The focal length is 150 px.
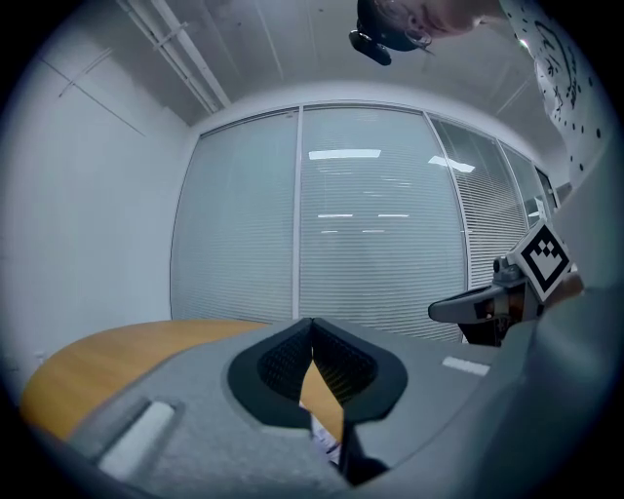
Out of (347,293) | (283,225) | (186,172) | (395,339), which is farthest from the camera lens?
(186,172)

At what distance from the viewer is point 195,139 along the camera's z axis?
3.611ft

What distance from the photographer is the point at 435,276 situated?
71.3 centimetres

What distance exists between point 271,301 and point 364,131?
135.0cm

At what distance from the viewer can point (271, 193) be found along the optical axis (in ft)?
2.97

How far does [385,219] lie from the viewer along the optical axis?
2.609 feet

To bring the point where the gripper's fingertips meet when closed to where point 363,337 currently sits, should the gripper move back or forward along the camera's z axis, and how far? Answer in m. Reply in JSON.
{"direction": "back", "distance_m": 0.040}

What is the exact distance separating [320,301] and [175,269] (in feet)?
3.79

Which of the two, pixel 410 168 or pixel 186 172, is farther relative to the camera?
pixel 186 172

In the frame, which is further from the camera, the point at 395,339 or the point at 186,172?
the point at 186,172

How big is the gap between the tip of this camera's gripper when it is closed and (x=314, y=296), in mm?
711

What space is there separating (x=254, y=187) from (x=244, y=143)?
495mm

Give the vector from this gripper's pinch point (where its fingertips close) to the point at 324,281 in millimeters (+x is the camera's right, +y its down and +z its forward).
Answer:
(61, 130, 683)

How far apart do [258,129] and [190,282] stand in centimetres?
135.9

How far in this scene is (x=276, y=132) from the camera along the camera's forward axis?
0.99m

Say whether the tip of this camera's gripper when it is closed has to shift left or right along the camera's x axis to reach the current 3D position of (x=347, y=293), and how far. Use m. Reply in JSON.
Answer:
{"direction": "right", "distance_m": 0.188}

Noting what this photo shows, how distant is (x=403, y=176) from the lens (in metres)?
0.82

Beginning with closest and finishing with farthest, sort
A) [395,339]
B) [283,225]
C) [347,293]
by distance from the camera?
[395,339] → [347,293] → [283,225]

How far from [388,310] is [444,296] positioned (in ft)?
1.24

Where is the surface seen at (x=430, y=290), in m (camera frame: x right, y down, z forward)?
(0.697, 0.253, 0.706)

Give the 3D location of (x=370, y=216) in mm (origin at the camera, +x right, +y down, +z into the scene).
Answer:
(339, -181, 809)

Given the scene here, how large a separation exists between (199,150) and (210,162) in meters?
0.31

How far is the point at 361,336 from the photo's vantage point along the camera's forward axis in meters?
0.07

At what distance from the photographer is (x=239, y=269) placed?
86.1 cm

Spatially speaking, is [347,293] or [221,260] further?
[221,260]

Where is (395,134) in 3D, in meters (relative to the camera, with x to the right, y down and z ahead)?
(0.642, -0.875, 0.867)

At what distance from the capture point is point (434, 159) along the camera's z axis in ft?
2.63
